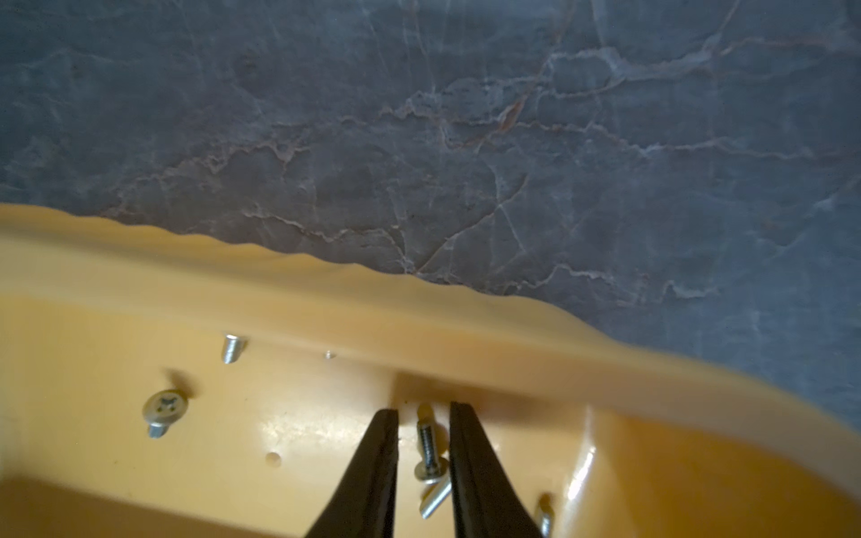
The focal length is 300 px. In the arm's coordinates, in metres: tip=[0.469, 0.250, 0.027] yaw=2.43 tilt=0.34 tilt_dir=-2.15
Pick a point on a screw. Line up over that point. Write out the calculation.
Screw: at (432, 467)
Going straight down, the gripper lands at: (426, 423)
Error right in the image ≈ 0.001 m
Error up in the image ≈ -0.014 m
Image right, in the arm's axes = (cos(yaw), sin(yaw)) = (cos(2.43), sin(2.43)) = (-0.757, 0.653)
Image up, in the arm's axes = (-sin(yaw), cos(yaw)) = (-0.653, -0.757)
Move = error right × image right + error up × image up = 0.001 × (-0.757, 0.653) + (-0.014) × (-0.653, -0.757) = (0.008, 0.011) m
Target = tip + move = (0.469, 0.250) + (0.008, 0.011) = (0.477, 0.261) m
Distance to move = √(0.008² + 0.011²) = 0.014 m
Already lined up (within 0.02 m)? 0.014 < 0.02, so yes
